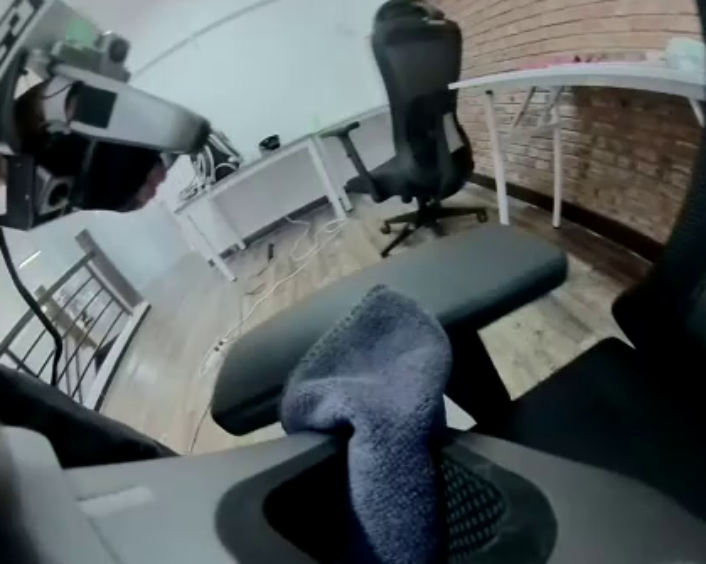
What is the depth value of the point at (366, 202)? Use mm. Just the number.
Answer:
2255
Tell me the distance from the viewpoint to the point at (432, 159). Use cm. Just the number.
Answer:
93.9
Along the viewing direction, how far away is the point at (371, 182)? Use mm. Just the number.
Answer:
1087
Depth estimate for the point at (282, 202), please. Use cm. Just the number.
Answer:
267.7
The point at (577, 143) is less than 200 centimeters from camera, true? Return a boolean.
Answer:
True
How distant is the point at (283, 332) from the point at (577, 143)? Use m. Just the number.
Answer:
1.351
